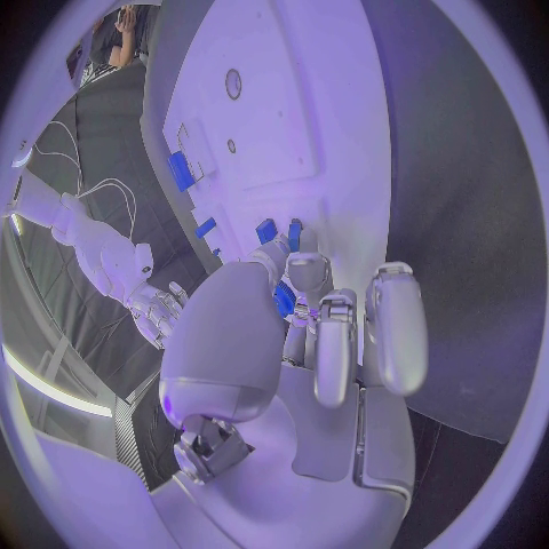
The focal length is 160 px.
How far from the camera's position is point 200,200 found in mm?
280

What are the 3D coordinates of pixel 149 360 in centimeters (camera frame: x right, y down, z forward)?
(-102.5, 54.2, 92.4)

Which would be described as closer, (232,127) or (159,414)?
(232,127)

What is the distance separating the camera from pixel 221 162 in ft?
0.56

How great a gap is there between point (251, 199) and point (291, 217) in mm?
61

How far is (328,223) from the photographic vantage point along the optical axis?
126 mm

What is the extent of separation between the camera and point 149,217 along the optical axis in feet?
2.88

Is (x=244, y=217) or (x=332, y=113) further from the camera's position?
(x=244, y=217)

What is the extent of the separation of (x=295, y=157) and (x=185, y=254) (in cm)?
131.7

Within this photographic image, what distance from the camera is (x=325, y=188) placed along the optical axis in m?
0.11

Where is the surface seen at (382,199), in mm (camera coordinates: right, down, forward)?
(71, -42, 87)

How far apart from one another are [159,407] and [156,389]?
162 mm

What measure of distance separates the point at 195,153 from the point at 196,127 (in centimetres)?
2.9

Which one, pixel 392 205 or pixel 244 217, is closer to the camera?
pixel 392 205

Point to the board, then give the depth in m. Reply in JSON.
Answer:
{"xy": [263, 102], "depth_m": 0.094}

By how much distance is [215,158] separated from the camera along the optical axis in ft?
0.57

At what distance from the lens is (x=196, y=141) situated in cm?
15.9

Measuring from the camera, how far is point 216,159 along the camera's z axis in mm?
173
